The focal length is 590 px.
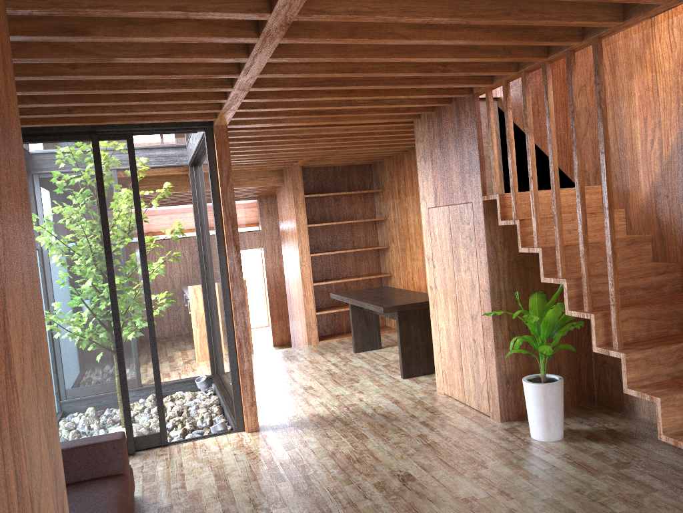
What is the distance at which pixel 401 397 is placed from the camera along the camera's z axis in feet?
16.4

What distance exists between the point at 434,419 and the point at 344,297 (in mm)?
2285

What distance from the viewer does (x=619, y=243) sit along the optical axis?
3696 mm

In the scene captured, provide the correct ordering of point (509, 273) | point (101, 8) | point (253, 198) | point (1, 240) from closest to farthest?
point (1, 240), point (101, 8), point (509, 273), point (253, 198)

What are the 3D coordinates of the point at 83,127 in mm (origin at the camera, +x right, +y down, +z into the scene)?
(-1832, -901, 4041)

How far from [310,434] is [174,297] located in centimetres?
581

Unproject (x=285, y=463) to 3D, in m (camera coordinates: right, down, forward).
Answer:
(-0.42, 1.30, 3.80)

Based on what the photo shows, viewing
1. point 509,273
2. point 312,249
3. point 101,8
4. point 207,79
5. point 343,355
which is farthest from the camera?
point 312,249

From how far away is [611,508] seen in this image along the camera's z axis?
2.86 m

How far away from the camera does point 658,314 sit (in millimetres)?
3291

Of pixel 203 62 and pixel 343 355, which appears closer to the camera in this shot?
pixel 203 62

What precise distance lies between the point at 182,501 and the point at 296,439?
101 centimetres

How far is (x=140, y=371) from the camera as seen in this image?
168 inches

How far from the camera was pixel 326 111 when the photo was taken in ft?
14.2

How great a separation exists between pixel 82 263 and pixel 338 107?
6.80 feet

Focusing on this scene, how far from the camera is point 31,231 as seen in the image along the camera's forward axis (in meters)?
1.05

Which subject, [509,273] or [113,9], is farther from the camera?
[509,273]

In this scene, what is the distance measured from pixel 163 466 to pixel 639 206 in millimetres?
3565

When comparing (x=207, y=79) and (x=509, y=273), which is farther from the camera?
(x=509, y=273)

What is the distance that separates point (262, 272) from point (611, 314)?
9.61 metres

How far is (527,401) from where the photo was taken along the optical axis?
380cm

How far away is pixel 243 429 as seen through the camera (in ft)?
14.8

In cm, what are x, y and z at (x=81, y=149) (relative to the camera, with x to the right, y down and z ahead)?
(-186, -76, 407)
